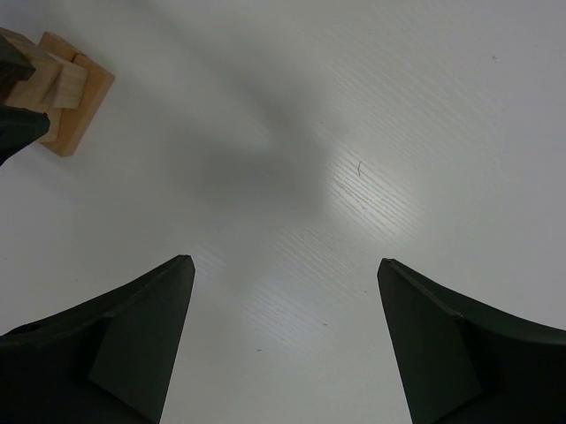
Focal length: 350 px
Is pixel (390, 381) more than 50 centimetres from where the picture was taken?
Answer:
nope
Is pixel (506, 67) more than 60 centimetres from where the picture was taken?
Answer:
nope
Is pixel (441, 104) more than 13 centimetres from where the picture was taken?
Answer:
yep
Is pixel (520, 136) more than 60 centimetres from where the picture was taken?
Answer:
nope
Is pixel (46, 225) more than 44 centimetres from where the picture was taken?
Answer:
nope
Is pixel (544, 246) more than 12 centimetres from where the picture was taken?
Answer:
yep
